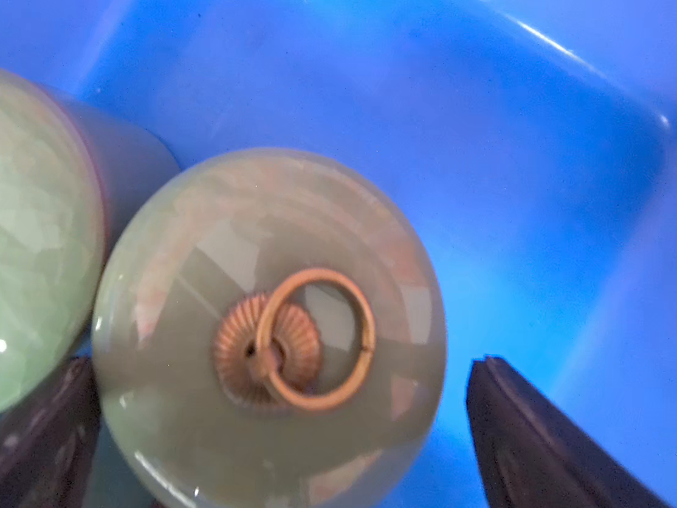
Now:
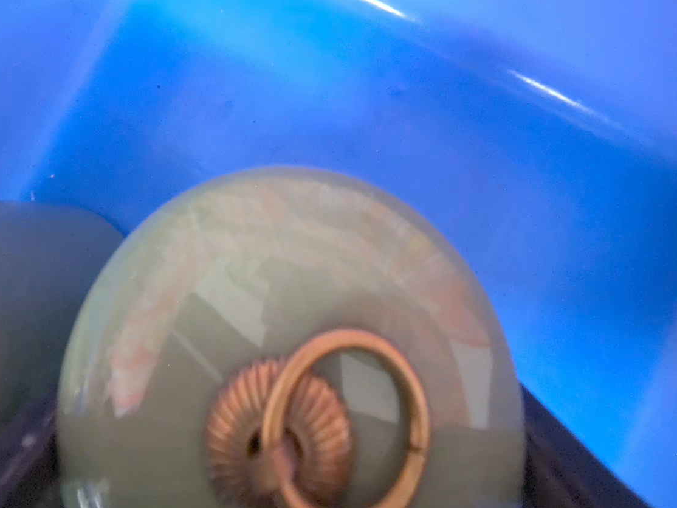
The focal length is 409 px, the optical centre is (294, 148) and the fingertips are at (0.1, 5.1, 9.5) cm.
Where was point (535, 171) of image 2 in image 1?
[530, 112]
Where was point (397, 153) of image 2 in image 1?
[411, 91]
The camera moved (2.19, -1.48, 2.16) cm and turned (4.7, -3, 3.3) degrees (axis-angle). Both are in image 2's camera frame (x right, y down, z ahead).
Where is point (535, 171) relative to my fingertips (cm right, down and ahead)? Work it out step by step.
In image 1: (530, 112)
Lens distortion: small, but non-square pixels can throw off triangulation
Depth ≈ 15.3 cm
Right of the camera = (x - centre x) * depth / focal length = (535 - 294) * 15.3 / 409 = 9.0 cm
Down from the camera = (y - centre y) * depth / focal length = (171 - 148) * 15.3 / 409 = 0.9 cm
From the fingertips = (right, down, depth) - fingertips = (9.0, 0.9, 15.3) - (0.1, 5.1, 9.5) = (8.9, -4.2, 5.8) cm
Between the fingers? no
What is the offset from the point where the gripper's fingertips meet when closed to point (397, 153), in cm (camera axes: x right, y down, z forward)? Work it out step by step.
In image 1: (411, 91)
Lens distortion: small, but non-square pixels can throw off triangulation
Depth ≈ 16.0 cm
Right of the camera = (x - centre x) * depth / focal length = (397 - 294) * 16.0 / 409 = 4.0 cm
Down from the camera = (y - centre y) * depth / focal length = (153 - 148) * 16.0 / 409 = 0.2 cm
From the fingertips = (right, down, depth) - fingertips = (4.0, 0.2, 16.0) - (0.1, 5.1, 9.5) = (3.9, -4.9, 6.5) cm
Between the fingers? no
